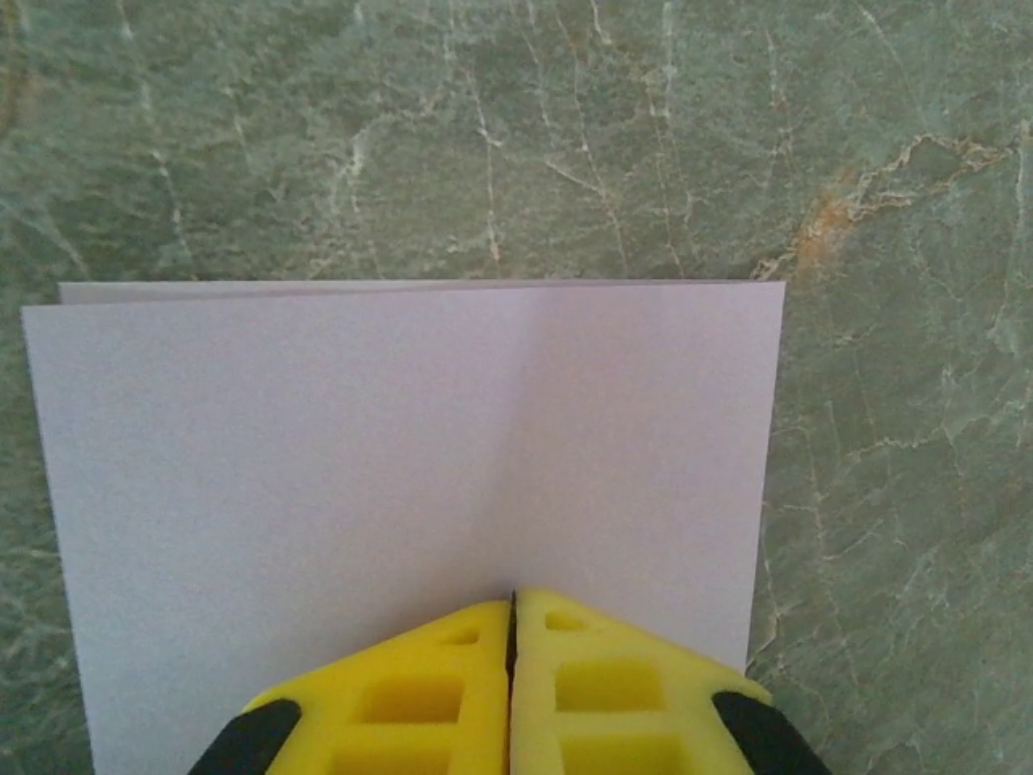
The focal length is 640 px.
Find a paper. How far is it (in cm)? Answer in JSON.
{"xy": [296, 477], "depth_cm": 7.4}
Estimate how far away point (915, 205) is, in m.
0.120
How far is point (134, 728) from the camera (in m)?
0.071
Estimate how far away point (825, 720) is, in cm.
13.6
